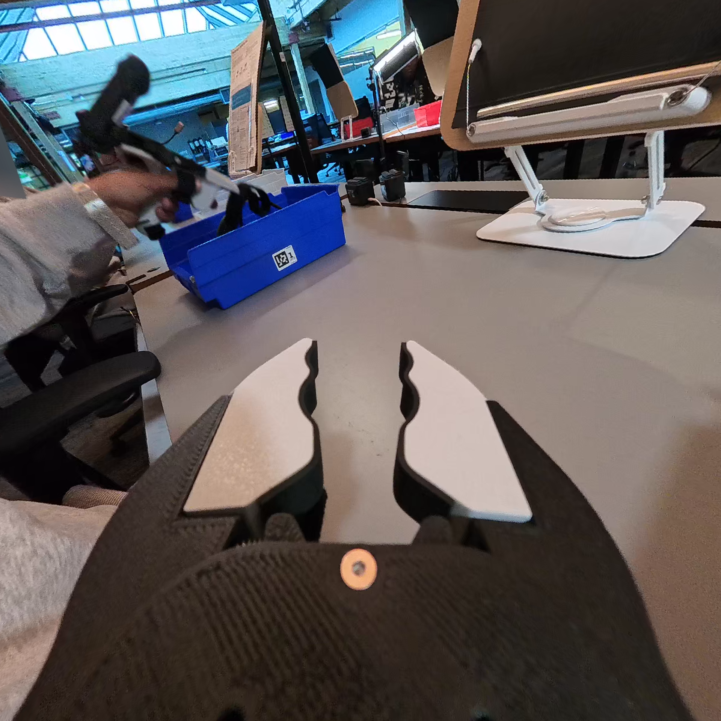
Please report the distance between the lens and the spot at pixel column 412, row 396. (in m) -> 0.098 m
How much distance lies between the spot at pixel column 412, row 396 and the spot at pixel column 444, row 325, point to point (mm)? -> 239 mm
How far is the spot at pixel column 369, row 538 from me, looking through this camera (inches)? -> 7.1 in
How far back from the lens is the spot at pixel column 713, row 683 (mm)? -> 114 mm
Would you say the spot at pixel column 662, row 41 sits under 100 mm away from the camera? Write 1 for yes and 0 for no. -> 0
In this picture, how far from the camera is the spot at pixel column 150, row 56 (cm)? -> 490.3 cm
